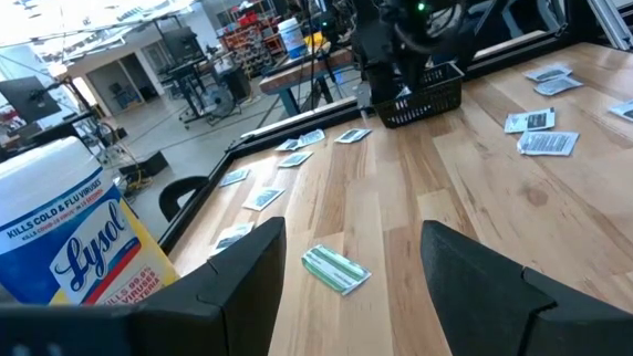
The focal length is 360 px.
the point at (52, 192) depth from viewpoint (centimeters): 30
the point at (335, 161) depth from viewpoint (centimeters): 62
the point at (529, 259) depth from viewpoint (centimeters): 28
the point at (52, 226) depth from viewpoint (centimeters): 30
